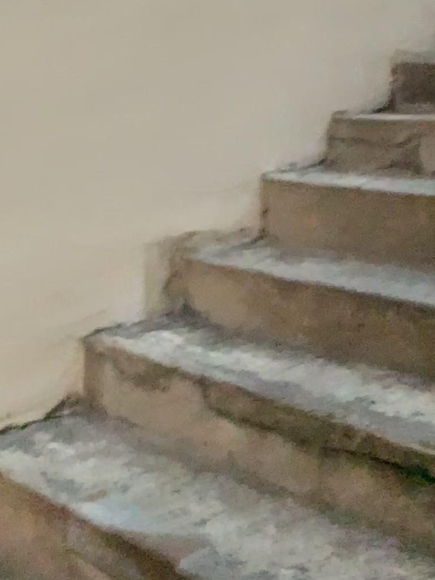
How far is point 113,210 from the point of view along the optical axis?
2.09 m

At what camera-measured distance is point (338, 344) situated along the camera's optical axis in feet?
6.17

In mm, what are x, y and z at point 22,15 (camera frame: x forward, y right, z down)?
(1844, -393, -552)

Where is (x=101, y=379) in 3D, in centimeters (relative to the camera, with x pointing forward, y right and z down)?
(199, -24, 19)

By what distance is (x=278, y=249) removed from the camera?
7.57 ft

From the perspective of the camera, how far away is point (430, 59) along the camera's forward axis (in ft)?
9.49

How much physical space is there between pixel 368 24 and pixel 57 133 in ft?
3.96

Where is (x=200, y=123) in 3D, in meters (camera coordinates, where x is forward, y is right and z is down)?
(2.26, -0.04, -0.41)

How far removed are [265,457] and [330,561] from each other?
0.93ft

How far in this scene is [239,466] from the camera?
1700 mm

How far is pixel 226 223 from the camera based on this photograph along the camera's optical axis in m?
2.37

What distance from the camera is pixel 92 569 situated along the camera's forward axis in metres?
1.55

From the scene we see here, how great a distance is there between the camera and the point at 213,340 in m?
2.04

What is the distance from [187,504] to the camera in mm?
1604
